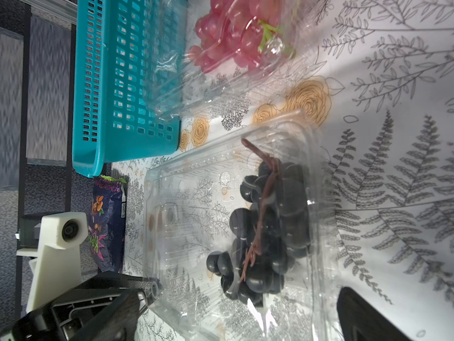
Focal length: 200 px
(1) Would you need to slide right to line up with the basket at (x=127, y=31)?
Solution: No.
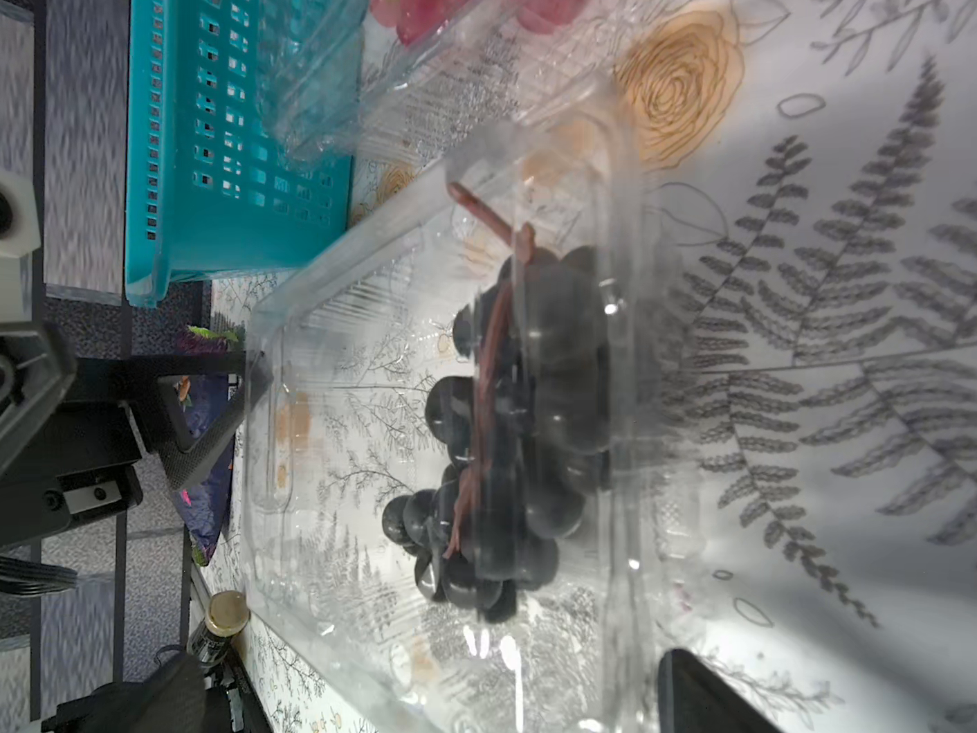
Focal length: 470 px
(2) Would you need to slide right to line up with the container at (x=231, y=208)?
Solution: No.
